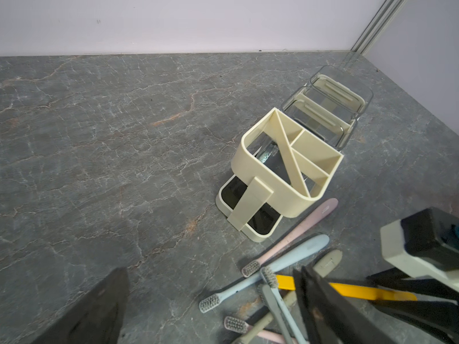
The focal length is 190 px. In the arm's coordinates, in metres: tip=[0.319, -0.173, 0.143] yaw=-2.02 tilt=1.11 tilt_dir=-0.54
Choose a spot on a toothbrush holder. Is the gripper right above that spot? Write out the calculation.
Toothbrush holder: at (264, 175)
Where the gripper would land: (185, 300)
Gap right in the image ≈ 0.053 m
Gap up in the image ≈ 0.079 m
Image right, in the arm's axes = (cos(yaw), sin(yaw)) = (cos(-2.02), sin(-2.02)) = (-0.434, -0.901)
Image up, in the arm's axes = (-sin(yaw), cos(yaw)) = (0.901, -0.434)
Move = gap right × image right + gap up × image up = 0.053 × (-0.434, -0.901) + 0.079 × (0.901, -0.434) = (0.048, -0.082) m
Goal = tip + move = (0.319, -0.173) + (0.048, -0.082) = (0.367, -0.255) m
Length of the move = √(0.048² + (-0.082)²) = 0.095 m
Lined up (within 0.02 m)? 0.095 ≥ 0.02, so no
